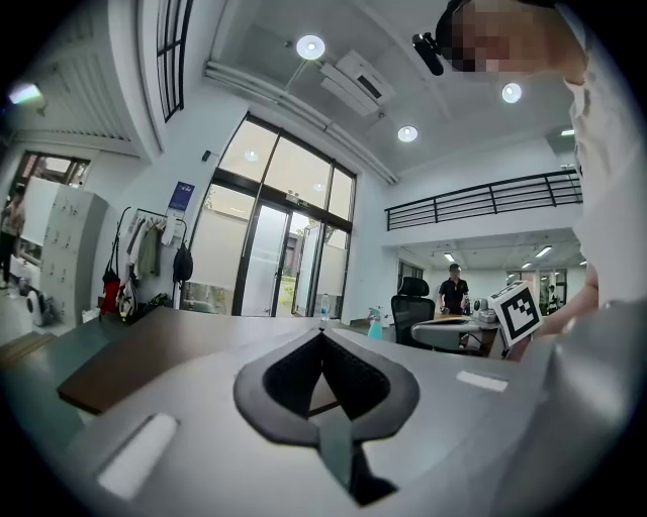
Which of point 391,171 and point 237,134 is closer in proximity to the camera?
point 237,134

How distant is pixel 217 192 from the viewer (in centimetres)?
228.8

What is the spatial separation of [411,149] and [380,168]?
1.172 meters

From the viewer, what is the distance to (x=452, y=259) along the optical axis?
431.8cm

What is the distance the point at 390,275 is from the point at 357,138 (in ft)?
14.329

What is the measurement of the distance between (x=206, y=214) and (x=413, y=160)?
574.8 cm

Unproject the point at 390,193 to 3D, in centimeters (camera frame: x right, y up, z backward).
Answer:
(228.0, 215.0, -479.1)

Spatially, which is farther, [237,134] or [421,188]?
[421,188]

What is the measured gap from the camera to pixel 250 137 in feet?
8.463

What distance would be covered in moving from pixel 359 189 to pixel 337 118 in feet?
7.116

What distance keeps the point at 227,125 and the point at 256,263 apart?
2.706 metres

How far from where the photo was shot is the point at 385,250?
182.76 inches

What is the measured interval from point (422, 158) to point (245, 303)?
6181 mm

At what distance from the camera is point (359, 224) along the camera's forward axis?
398.6 cm

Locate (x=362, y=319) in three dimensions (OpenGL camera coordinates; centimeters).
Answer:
(103.6, -172.8, -390.0)

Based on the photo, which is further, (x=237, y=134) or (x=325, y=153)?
(x=325, y=153)

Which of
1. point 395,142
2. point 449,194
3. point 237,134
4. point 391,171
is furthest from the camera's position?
point 391,171

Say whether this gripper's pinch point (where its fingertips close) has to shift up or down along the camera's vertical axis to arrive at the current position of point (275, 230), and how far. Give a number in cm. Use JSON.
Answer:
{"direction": "up", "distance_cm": 55.6}

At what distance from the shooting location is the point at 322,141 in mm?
3343

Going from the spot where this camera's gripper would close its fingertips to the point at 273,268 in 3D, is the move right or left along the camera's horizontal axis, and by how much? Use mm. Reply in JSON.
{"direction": "left", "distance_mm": 990}

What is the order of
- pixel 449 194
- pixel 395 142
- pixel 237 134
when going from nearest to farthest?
pixel 237 134, pixel 449 194, pixel 395 142

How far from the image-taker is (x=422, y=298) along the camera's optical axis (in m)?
1.325

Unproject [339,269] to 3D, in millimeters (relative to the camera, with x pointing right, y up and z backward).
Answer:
(382, -335, -3850)

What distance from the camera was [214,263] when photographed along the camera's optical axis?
88.86 inches

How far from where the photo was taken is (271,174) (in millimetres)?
2869

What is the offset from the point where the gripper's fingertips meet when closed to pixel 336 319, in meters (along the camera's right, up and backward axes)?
(0.298, -1.571, -3.606)

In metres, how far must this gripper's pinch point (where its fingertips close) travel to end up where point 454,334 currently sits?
0.191
